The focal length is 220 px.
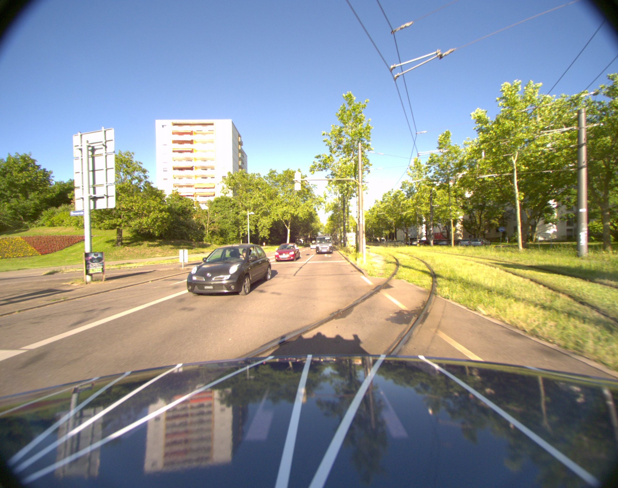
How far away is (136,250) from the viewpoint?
1034 inches

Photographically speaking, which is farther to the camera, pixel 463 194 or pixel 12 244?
pixel 463 194

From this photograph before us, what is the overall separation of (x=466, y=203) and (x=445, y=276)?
50911mm

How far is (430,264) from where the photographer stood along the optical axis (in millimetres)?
11619

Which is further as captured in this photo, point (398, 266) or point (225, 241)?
point (225, 241)

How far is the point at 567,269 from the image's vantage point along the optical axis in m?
8.38

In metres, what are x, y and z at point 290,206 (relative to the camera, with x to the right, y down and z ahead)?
(-4.58, -9.07, 48.98)

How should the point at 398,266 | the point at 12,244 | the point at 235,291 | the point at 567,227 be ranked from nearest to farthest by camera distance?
the point at 235,291, the point at 398,266, the point at 12,244, the point at 567,227

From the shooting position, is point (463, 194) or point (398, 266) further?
point (463, 194)

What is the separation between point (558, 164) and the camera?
77.2 ft

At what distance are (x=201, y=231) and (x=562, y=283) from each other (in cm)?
4085

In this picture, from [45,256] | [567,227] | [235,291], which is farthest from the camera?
[567,227]

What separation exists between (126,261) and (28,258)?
7976mm

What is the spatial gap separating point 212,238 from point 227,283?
35.8 meters

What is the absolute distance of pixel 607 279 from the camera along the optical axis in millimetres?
6612

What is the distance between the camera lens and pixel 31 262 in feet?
64.9

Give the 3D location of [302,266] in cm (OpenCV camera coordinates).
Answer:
(-51, 130, 1423)

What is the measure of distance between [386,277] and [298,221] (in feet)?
174

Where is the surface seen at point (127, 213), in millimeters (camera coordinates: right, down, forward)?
(-20297, -3701, 24154)

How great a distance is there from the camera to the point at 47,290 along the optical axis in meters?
8.12

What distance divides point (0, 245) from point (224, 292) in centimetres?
3582

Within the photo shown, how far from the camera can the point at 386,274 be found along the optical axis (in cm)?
939

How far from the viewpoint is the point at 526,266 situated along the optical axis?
962 centimetres
